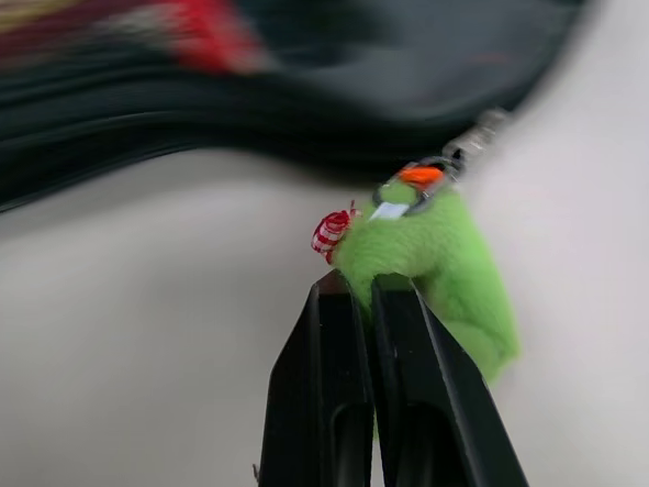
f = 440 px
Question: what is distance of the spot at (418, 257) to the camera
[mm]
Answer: About 98 millimeters.

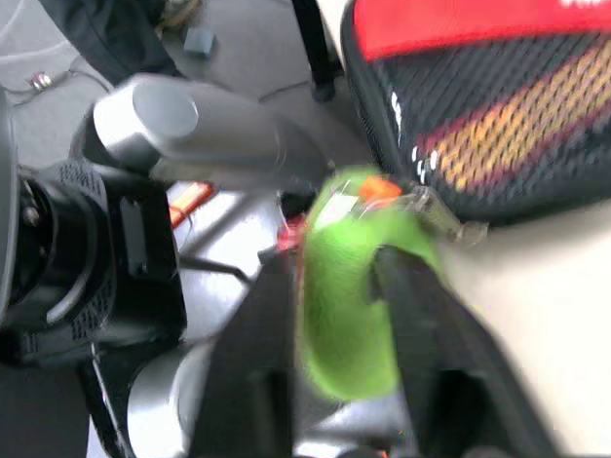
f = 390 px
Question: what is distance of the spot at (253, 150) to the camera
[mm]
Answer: About 397 millimeters.

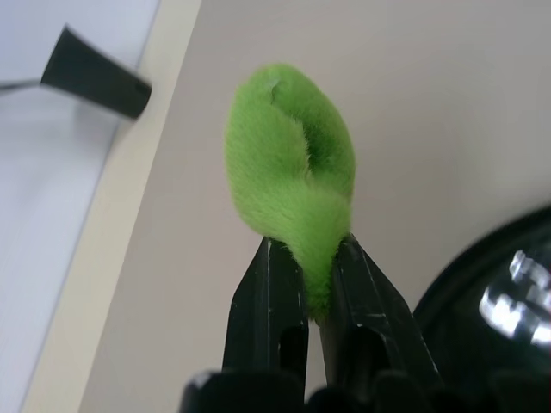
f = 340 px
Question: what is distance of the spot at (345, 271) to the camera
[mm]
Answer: About 67 millimeters.

